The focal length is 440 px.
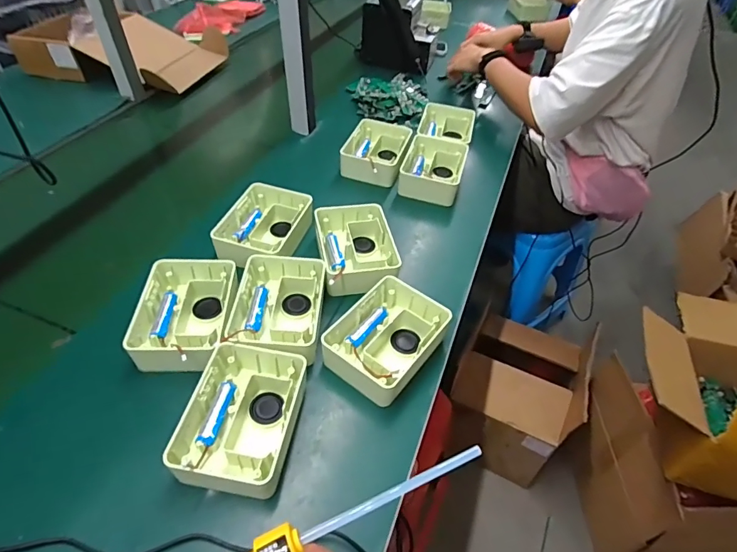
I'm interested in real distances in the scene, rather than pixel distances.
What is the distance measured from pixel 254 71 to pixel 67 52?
0.517 metres

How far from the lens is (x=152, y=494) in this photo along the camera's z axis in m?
0.429

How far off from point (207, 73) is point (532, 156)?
852 millimetres

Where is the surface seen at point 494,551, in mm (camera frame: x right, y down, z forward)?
(299, 652, 1044)

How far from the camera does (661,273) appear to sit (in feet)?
5.571

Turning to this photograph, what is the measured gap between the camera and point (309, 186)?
840mm

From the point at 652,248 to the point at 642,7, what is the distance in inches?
48.04

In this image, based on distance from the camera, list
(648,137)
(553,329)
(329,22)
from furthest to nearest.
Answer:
(553,329) > (329,22) > (648,137)

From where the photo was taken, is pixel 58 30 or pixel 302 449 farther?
pixel 58 30

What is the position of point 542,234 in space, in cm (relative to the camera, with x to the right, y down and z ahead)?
(45.6, -10.9, 115.6)

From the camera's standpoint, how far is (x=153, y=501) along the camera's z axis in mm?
424

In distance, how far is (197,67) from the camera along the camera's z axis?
1.134m

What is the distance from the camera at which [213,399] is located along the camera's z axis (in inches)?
19.34

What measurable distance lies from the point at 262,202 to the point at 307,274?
18.1cm

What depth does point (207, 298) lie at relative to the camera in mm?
590

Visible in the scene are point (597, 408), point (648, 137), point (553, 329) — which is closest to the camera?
point (648, 137)

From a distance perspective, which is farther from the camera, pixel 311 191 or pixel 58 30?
pixel 58 30

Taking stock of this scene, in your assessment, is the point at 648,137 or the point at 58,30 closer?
the point at 648,137

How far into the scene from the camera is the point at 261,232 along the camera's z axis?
0.680 meters

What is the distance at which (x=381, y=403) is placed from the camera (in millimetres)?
511

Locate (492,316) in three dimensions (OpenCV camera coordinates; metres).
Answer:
(0.343, 0.113, 1.214)

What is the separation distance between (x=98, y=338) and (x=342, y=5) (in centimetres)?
107.6

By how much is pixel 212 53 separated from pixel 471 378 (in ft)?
3.530
